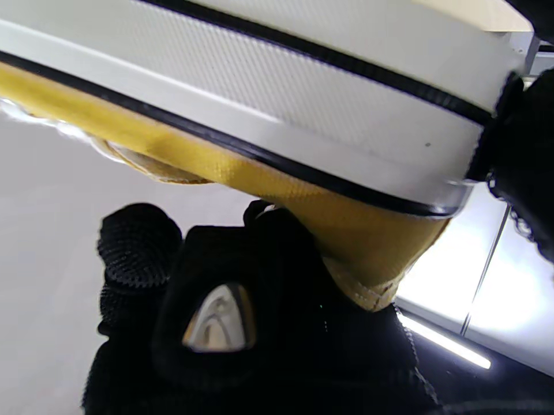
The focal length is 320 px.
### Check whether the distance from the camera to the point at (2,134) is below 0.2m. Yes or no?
no

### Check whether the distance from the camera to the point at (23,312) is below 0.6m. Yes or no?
yes

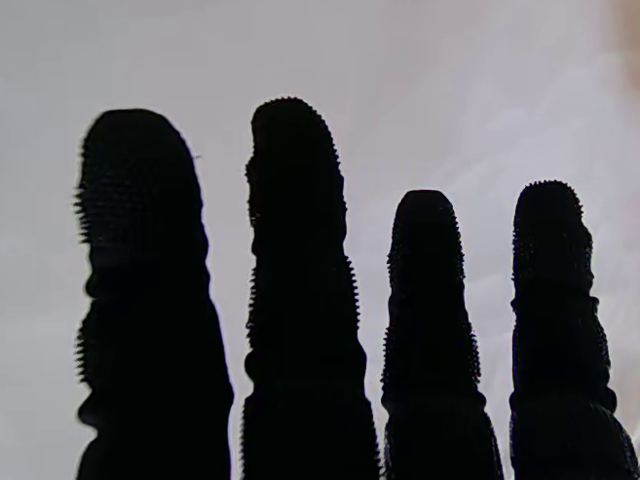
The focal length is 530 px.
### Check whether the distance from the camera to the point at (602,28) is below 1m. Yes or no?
yes

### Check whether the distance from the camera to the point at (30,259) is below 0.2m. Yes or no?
no

